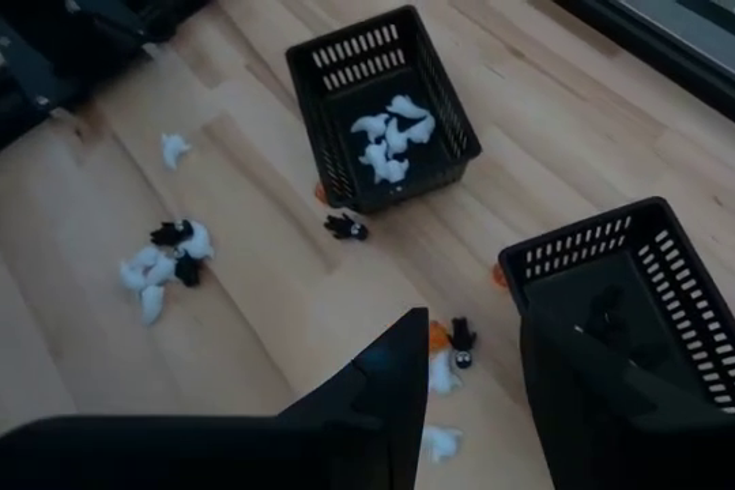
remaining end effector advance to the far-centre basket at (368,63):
33 centimeters
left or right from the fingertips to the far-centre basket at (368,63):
left
